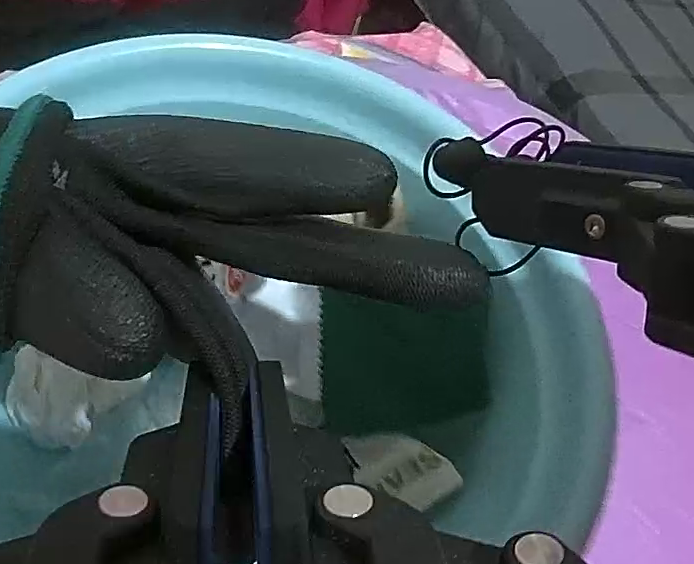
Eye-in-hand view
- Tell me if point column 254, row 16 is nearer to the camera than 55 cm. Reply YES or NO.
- NO
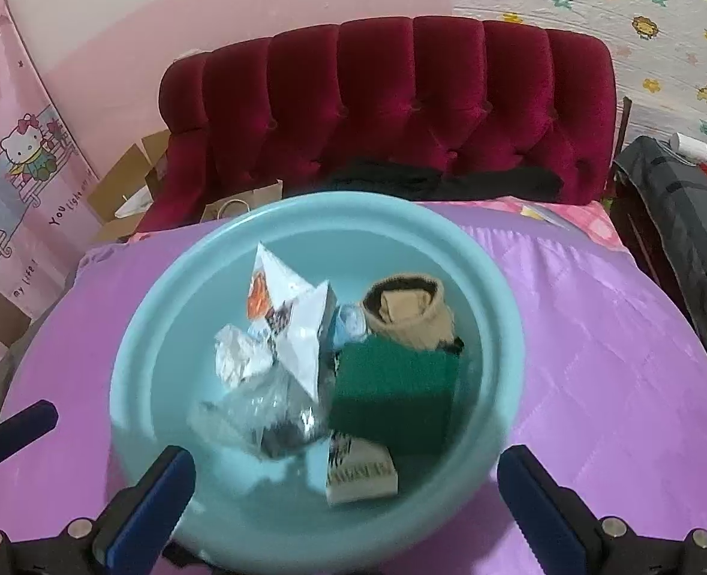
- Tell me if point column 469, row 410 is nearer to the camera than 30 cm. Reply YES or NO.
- YES
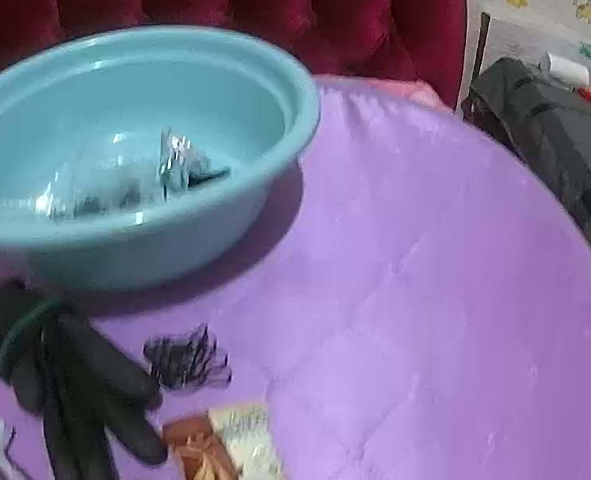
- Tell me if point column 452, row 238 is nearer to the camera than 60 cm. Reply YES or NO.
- YES
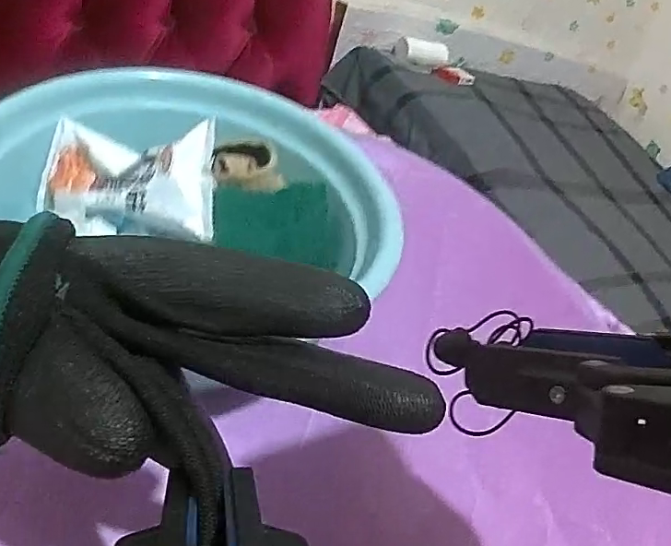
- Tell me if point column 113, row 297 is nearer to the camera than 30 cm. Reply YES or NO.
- YES
